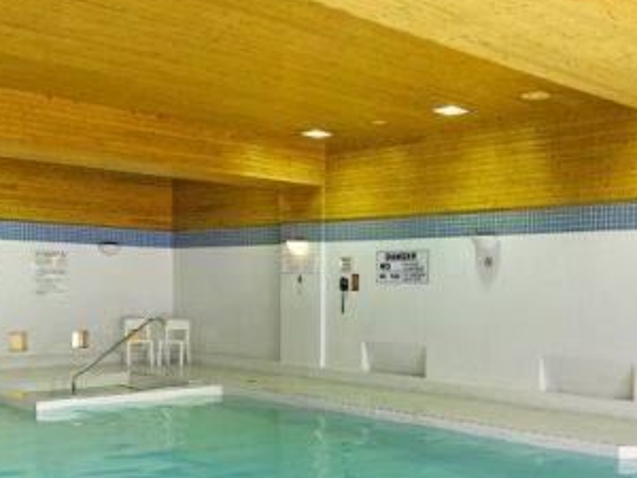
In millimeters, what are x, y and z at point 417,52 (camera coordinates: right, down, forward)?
(724, -1326, 6586)

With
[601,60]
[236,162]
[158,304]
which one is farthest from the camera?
[158,304]

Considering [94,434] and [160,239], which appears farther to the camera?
[160,239]

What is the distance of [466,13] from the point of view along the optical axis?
431 centimetres

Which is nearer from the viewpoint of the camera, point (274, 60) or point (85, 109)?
point (274, 60)

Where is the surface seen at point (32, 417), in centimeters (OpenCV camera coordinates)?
(-270, 172, 882)

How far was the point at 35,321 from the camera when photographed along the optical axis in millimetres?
12582

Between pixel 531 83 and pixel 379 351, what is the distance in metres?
4.24

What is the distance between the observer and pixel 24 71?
7.64 m

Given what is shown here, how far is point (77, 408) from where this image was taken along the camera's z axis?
9255 mm

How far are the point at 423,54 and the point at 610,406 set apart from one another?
146 inches

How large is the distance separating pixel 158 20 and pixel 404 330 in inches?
203

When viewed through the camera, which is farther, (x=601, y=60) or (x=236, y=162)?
(x=236, y=162)

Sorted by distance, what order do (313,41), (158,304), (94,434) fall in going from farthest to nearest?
(158,304)
(94,434)
(313,41)

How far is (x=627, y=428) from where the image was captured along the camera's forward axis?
24.2 ft

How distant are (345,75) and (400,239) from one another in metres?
3.28

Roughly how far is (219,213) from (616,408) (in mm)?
6819

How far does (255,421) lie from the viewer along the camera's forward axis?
28.3 ft

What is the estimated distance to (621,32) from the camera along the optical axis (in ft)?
14.7

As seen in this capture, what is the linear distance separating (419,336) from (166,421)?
2971 mm

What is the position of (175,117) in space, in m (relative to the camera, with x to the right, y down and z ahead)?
(-1.46, -1.24, 9.79)

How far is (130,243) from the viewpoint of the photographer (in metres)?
13.5

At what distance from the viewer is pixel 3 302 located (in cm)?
1228
